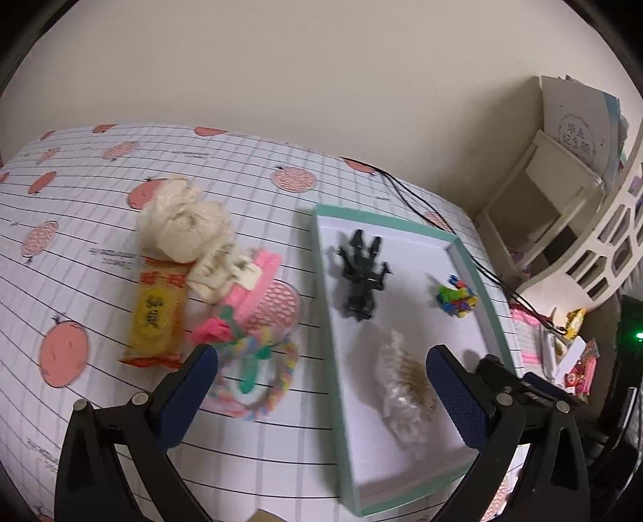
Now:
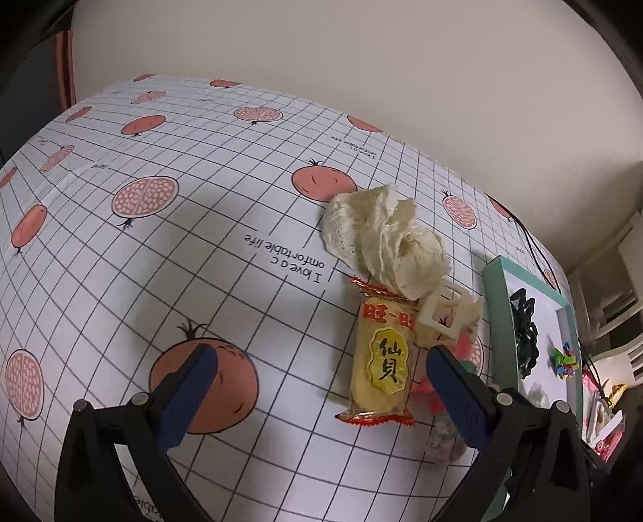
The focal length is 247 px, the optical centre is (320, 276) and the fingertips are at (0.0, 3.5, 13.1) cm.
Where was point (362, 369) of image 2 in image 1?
[134, 321]
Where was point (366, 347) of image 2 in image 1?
[138, 305]
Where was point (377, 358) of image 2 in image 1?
[143, 311]
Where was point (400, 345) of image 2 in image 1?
[164, 299]
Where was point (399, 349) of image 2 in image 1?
[162, 302]
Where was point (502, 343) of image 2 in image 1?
[319, 289]
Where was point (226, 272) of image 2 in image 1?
[77, 276]
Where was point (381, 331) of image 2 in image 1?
[150, 291]
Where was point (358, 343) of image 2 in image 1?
[135, 303]
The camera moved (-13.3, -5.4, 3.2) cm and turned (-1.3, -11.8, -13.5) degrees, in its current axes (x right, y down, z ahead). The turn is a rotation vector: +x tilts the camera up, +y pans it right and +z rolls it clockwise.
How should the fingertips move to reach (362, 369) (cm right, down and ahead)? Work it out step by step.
In image 1: (134, 321)
Lens distortion: too large to triangulate
Depth ≈ 13.4 cm
Right of the camera ≈ 2.4 cm
Down from the camera ≈ 5.4 cm
Offset = (right, down, depth) − fingertips = (2.4, 5.4, 13.4) − (0.0, 3.5, 13.1) = (2.4, 1.9, 0.3) cm
If I closed now, would that point be between the fingertips? no
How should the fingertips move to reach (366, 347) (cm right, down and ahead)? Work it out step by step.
In image 1: (138, 305)
Lens distortion: too large to triangulate
Depth ≈ 14.1 cm
Right of the camera ≈ 2.8 cm
Down from the camera ≈ 4.3 cm
Offset = (right, down, depth) − fingertips = (2.8, 4.3, 14.1) − (0.0, 3.5, 13.1) = (2.8, 0.8, 1.0) cm
If I closed now, would that point be between the fingertips? maybe
